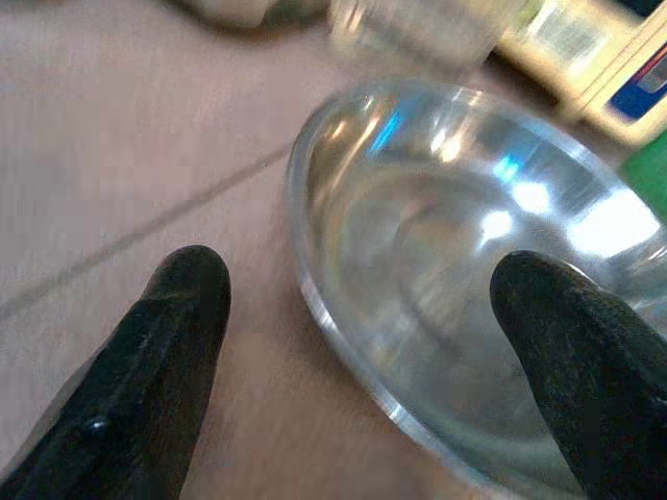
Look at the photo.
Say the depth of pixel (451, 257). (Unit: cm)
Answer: 16.3 cm.
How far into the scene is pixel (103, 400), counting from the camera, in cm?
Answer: 5.5 cm.
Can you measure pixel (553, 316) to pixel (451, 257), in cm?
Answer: 8.6 cm.
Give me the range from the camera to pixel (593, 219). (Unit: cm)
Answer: 18.5 cm.
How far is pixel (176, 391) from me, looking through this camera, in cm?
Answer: 6.6 cm.
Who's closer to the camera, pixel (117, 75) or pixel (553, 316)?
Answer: Pixel (553, 316).
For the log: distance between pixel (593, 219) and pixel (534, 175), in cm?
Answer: 3.2 cm.
